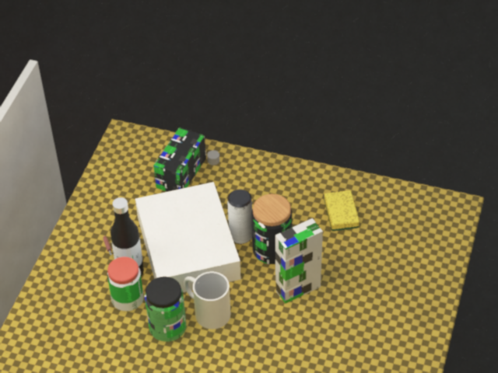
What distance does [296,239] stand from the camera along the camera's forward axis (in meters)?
2.490

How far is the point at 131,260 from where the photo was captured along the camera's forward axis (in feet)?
8.425

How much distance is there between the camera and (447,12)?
4.400 metres

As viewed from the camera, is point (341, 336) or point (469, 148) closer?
point (341, 336)

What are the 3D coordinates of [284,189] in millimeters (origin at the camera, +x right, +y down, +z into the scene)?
(83, 8, 2838)

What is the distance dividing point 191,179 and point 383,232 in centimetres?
46.8

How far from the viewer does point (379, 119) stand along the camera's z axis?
4.051m

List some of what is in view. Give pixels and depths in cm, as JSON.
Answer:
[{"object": "can", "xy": [240, 215], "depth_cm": 265.5}]

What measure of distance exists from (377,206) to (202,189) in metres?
0.406

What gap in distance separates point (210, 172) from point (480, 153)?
53.38 inches

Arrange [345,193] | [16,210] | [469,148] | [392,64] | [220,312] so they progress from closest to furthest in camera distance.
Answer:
[220,312] → [345,193] → [16,210] → [469,148] → [392,64]

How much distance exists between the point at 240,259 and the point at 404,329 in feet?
1.305

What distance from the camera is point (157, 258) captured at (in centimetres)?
262.5

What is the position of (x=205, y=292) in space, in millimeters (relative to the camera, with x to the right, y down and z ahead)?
(-94, 227, 2599)

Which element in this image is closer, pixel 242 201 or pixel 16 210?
pixel 242 201

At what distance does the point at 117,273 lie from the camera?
2.547 metres

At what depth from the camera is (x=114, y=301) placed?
8.533 ft

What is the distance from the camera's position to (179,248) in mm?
2643
